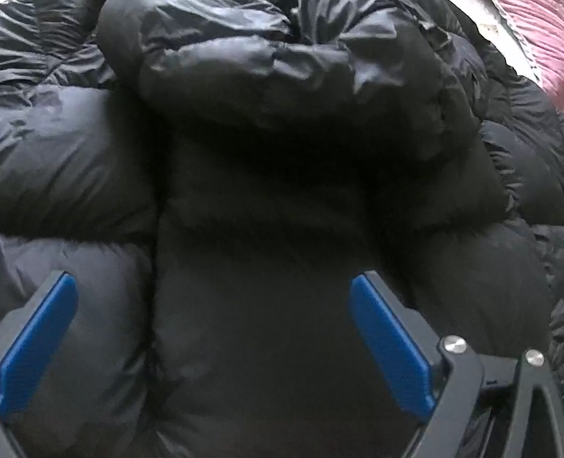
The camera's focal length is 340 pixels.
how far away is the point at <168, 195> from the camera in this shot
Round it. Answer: ~19cm.
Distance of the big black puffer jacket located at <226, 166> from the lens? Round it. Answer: ~20cm.
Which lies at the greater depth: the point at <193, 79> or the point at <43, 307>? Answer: The point at <193, 79>.
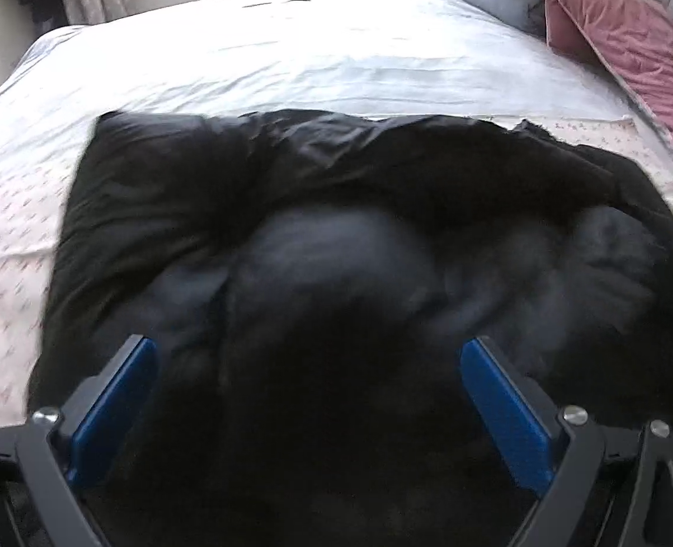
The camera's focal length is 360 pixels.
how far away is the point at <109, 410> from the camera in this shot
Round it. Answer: ~8cm.
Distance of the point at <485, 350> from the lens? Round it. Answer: ~10cm.
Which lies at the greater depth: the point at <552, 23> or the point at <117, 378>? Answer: The point at <552, 23>.
